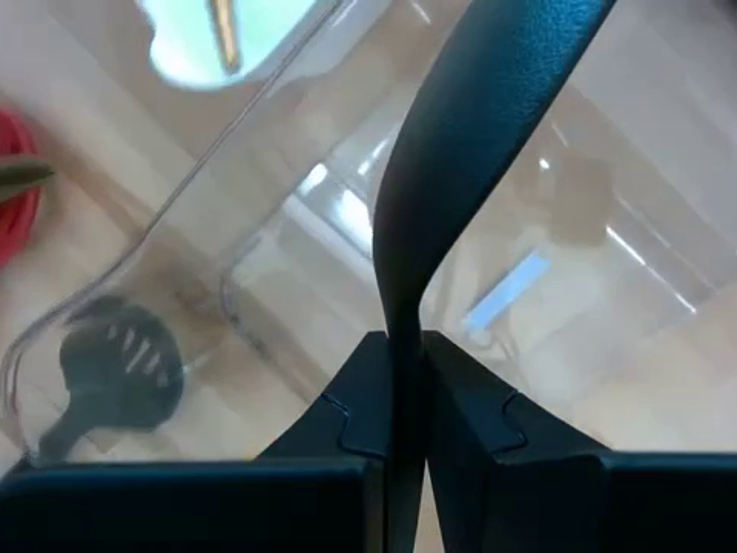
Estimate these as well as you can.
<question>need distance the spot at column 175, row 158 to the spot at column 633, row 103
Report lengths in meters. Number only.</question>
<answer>0.192</answer>
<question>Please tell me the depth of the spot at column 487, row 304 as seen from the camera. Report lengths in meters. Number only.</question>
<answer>0.217</answer>
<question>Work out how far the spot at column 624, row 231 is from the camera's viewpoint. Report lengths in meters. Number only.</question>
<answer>0.198</answer>
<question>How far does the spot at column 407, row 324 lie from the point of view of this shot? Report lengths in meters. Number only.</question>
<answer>0.090</answer>
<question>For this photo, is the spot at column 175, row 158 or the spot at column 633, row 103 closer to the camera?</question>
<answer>spot at column 633, row 103</answer>
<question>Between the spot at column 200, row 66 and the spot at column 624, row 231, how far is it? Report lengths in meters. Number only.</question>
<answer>0.164</answer>
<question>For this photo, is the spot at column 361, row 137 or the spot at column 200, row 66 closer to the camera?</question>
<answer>spot at column 200, row 66</answer>
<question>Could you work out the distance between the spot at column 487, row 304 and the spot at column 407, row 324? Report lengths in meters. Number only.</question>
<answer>0.135</answer>
